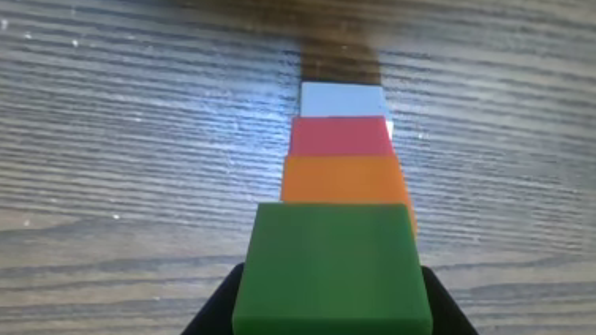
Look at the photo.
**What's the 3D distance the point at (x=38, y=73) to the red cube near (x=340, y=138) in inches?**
4.1

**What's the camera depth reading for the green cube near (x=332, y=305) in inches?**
2.8

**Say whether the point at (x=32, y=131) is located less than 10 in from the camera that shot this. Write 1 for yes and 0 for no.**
1

